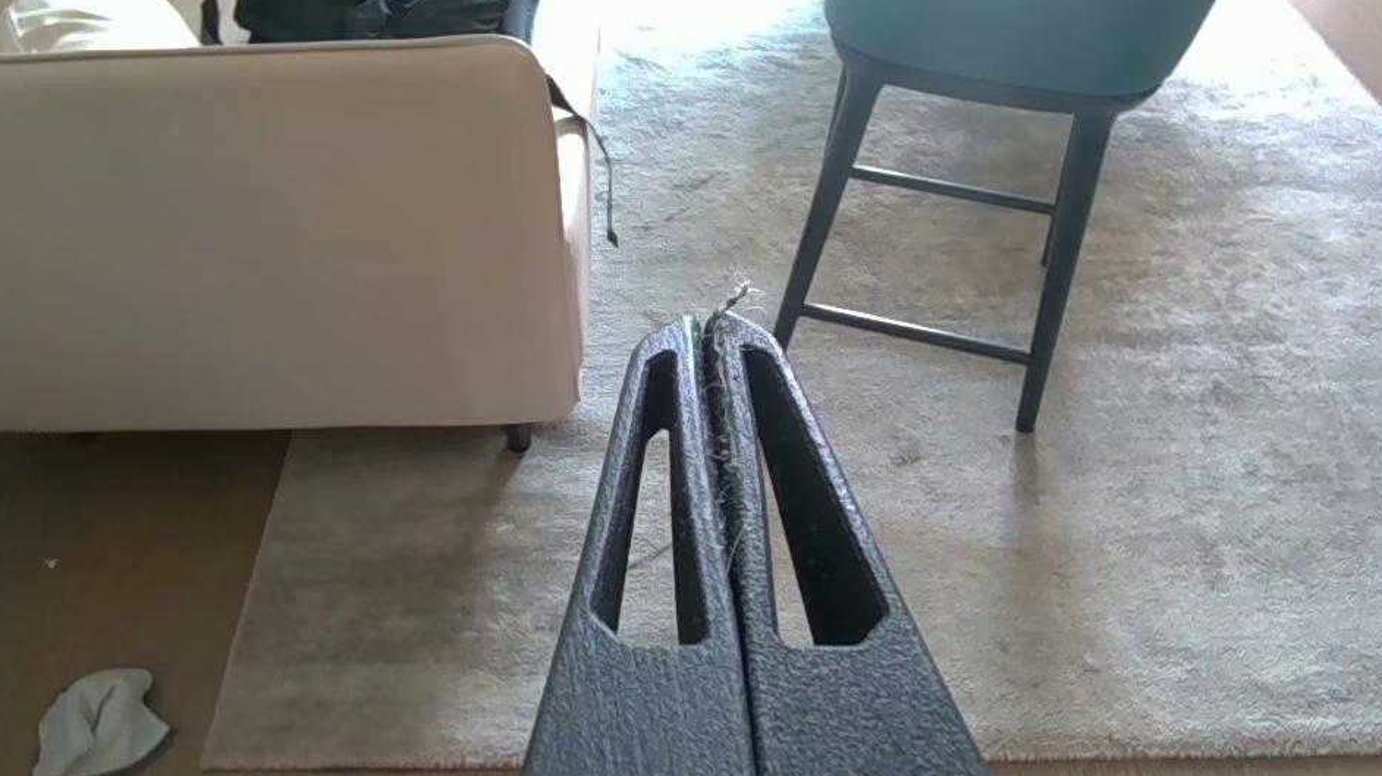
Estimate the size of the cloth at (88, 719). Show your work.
Real size ≈ 11.9 cm
Edges: (74, 682), (110, 775)
Apparent size = sqrt((110 - 74)^2 + (775 - 682)^2) = 100 px
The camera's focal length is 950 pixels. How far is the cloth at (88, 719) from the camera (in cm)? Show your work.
Distance from the camera = focal length * real size / apparent size = 950 * 11.9 / 100 = 113.0 cm
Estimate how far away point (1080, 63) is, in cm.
95.8
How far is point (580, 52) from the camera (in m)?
1.27
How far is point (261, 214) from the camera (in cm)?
94.5
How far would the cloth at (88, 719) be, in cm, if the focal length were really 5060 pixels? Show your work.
Distance from the camera = focal length * real size / apparent size = 5060 * 11.9 / 100 = 602.1 cm
